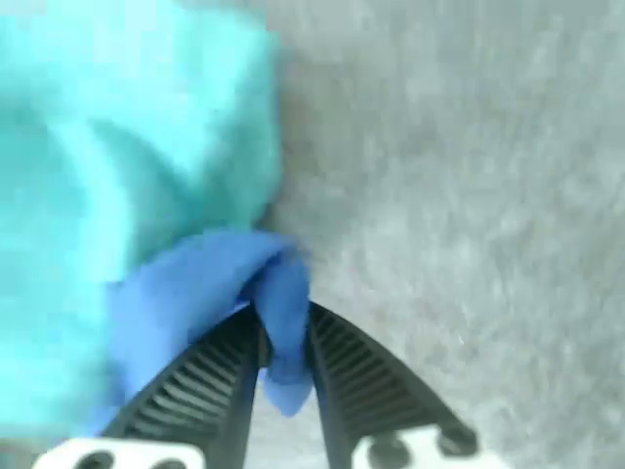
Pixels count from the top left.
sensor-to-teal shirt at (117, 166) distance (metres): 0.118
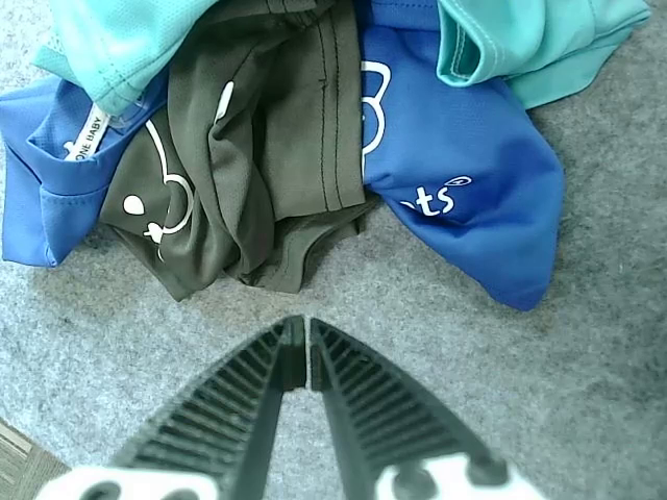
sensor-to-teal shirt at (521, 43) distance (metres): 0.199
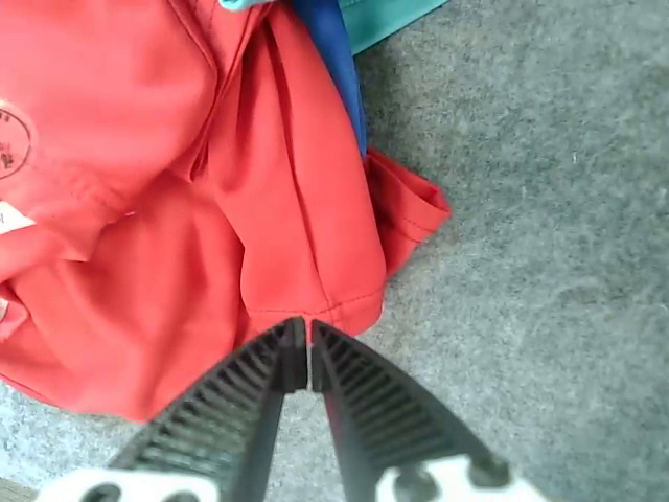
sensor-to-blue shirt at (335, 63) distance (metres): 0.176
